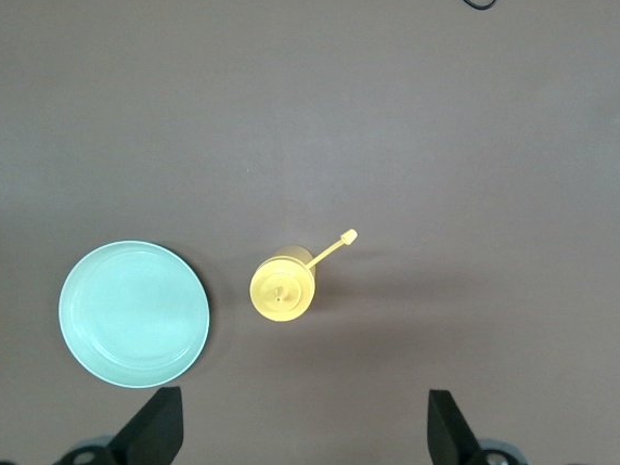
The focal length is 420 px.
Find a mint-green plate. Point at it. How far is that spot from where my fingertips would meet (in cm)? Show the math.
Where the fingertips would meet: at (308, 400), depth ~ 16.4 cm
Mint-green plate: at (132, 300), depth ~ 56.7 cm
Ahead = object depth - fingertip depth = 56.7 - 16.4 = 40.3 cm
Right of the fingertips ~ -26.6 cm
Down from the fingertips ~ 1.2 cm
Straight-line distance = sqrt(ahead**2 + right**2 + down**2) = sqrt(40.3**2 + (-26.6)**2 + 1.2**2) = 48.3 cm
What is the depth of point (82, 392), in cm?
58.6
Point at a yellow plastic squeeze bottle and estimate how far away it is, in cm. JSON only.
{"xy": [282, 288], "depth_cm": 39.7}
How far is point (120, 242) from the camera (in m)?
0.543
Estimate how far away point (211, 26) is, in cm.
54.2
